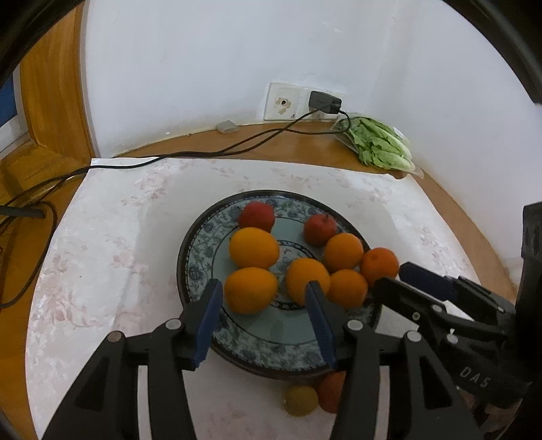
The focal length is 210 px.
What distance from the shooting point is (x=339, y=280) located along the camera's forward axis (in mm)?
145

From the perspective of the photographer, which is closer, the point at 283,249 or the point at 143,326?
the point at 143,326

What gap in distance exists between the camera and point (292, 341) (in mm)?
133

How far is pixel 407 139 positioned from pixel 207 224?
0.536 m

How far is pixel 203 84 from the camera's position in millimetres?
270

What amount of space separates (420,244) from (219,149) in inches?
13.28

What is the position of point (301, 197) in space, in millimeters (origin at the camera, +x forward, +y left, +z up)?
(218, -43, 36)

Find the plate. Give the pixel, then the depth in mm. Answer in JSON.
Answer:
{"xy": [200, 250], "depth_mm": 163}

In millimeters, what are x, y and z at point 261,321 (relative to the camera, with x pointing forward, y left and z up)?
(141, 1, -66)

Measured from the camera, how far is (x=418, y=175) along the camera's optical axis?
0.334 meters

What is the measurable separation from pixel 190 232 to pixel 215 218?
0.101 feet

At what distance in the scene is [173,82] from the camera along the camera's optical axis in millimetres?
238

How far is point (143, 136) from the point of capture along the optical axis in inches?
10.82

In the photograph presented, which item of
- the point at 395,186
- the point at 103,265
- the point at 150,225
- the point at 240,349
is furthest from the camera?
the point at 395,186

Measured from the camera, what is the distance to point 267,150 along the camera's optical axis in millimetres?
321

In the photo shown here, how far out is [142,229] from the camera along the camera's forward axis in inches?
6.97

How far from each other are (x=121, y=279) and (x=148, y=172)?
0.496 feet

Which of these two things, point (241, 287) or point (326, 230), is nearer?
point (241, 287)
